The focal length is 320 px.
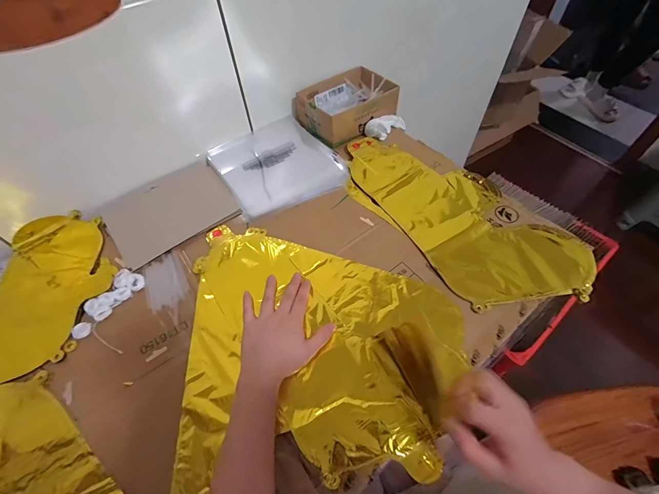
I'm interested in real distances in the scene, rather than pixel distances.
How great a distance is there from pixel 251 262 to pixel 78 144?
0.34 meters

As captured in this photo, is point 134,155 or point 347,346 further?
point 134,155

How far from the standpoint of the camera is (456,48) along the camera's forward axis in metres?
1.15

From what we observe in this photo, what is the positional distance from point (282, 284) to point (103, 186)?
0.39 meters

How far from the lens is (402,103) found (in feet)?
4.70

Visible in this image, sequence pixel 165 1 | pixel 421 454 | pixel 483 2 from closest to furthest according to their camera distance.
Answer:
pixel 421 454, pixel 165 1, pixel 483 2

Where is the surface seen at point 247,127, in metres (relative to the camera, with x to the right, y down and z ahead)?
(-0.170, -0.248, 0.656)

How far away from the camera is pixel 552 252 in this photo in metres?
0.48

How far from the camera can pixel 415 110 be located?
4.661ft

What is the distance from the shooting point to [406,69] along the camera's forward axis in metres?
1.32

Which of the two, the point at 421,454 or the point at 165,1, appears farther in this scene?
the point at 165,1

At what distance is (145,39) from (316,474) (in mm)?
614

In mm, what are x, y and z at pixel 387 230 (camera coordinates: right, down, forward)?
(96, -27, 519)

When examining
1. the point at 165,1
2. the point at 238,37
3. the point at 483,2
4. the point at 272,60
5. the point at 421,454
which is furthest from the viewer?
the point at 483,2

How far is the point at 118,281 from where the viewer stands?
0.47 metres

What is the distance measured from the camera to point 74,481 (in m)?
0.33

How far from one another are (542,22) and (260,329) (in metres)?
1.61

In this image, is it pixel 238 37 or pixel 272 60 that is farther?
pixel 272 60

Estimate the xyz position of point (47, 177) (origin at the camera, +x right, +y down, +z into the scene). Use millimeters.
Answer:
(-454, -113, 507)

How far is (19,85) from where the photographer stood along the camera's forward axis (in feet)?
1.38

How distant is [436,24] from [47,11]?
45.37 inches

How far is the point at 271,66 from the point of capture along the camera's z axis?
0.61m

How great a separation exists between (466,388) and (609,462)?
70.3cm
